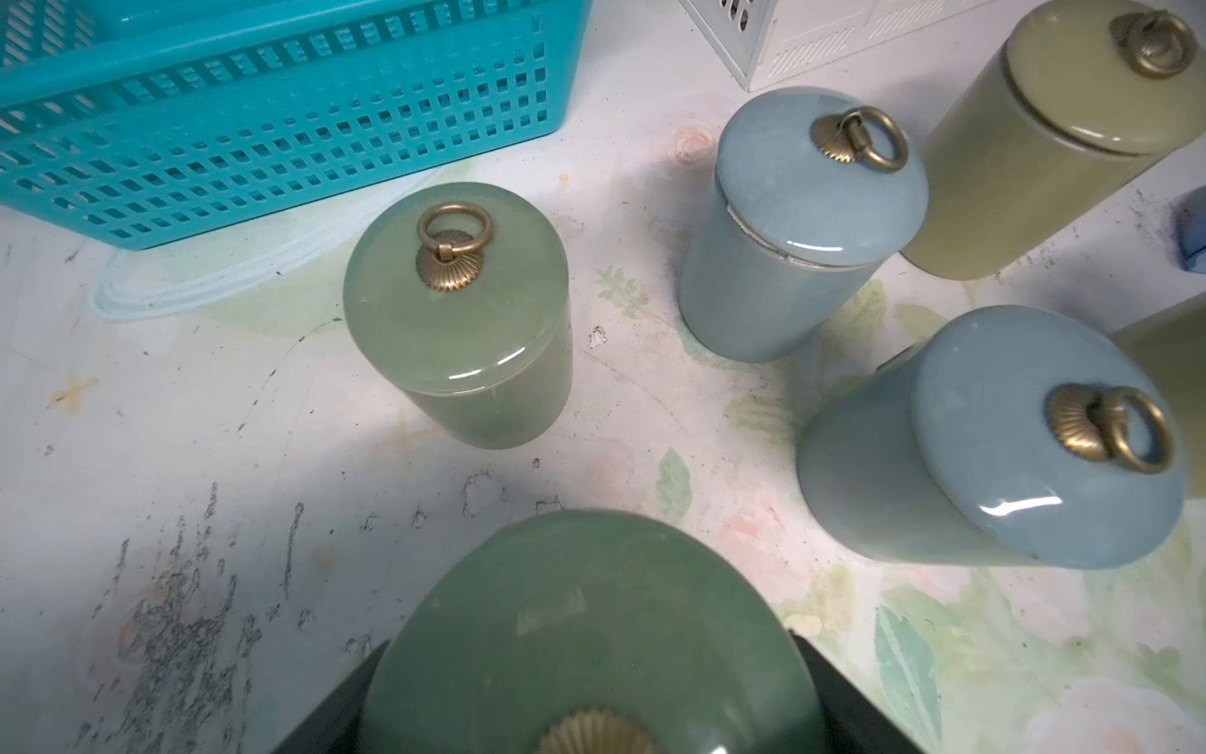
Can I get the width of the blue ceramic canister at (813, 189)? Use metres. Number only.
0.074

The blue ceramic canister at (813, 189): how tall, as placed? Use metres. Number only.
0.099

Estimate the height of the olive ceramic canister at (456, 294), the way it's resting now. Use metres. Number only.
0.098

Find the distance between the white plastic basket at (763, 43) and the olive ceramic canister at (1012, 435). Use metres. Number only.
0.255

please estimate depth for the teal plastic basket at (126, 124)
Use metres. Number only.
0.180

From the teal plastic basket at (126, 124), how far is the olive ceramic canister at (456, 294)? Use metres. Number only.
0.179

